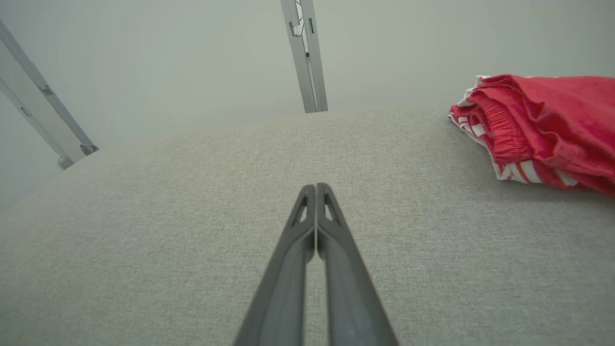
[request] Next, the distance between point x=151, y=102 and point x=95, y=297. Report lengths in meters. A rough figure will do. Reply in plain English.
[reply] Between point x=151, y=102 and point x=95, y=297, the distance is 0.81 metres.
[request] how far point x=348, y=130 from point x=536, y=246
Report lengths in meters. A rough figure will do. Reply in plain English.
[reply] The Euclidean distance from point x=348, y=130 to point x=536, y=246 measures 0.24 metres.
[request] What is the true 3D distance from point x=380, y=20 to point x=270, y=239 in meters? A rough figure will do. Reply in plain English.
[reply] The Euclidean distance from point x=380, y=20 to point x=270, y=239 measures 0.61 metres.
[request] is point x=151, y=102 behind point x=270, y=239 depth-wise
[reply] Yep
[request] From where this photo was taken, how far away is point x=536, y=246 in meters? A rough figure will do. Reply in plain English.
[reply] The z-distance from the camera to point x=536, y=246 is 0.17 metres.
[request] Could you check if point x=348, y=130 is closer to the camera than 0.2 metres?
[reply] Nope
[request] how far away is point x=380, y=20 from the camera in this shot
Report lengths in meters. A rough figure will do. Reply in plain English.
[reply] From where the picture was taken, point x=380, y=20 is about 0.58 metres away.
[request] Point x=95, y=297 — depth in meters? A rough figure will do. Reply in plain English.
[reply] Seen from the camera, point x=95, y=297 lies at a depth of 0.21 metres.
